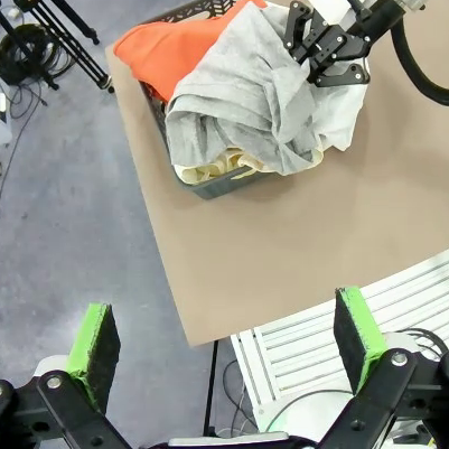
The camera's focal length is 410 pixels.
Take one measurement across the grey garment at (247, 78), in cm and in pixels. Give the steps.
Physical size ≈ 18.9 cm
Edges: (242, 149), (253, 3)
Apparent size = √((253 - 242)² + (149 - 3)²) = 146 px
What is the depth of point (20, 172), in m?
1.73
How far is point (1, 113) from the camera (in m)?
1.72
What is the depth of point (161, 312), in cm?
149.7
